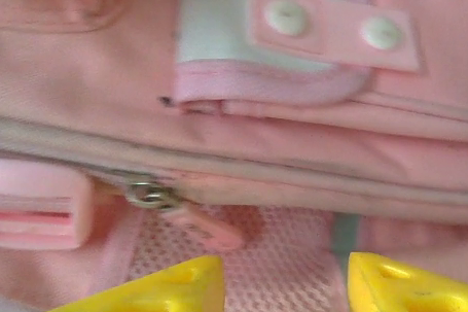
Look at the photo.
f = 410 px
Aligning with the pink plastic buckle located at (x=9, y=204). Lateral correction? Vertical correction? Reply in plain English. 3.0 inches left and 0.1 inches up in the gripper frame.
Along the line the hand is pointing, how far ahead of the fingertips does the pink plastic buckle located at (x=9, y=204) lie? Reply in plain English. The pink plastic buckle located at (x=9, y=204): 0.8 inches.
